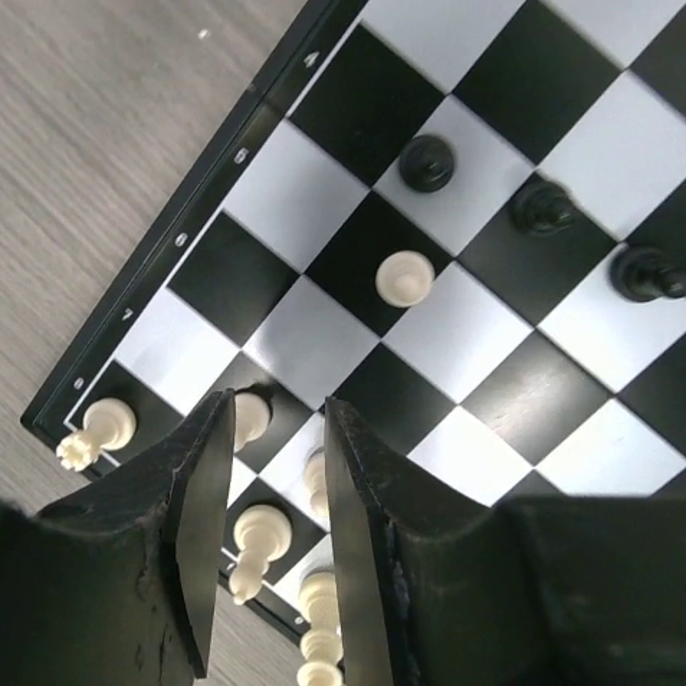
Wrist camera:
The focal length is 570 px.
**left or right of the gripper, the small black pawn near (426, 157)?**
right

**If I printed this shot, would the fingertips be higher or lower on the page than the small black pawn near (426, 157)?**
lower

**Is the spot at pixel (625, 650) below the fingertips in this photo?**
yes

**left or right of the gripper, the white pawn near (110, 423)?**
left

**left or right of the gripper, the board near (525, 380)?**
right

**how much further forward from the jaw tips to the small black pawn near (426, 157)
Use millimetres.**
51

